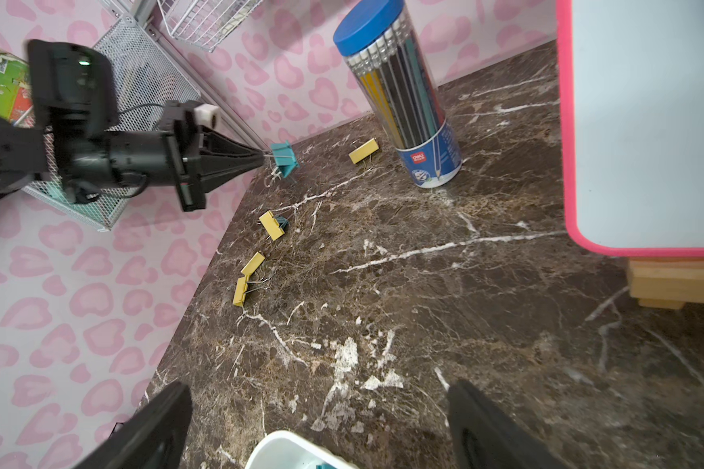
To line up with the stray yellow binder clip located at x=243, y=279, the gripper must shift left.
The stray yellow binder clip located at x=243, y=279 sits 51.5 centimeters from the camera.
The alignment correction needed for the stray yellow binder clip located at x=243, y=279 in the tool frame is 13.9 centimeters to the left and 20.0 centimeters down.
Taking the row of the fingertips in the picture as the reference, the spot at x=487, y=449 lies below it.
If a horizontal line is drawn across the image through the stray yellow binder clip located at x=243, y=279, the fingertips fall below it.
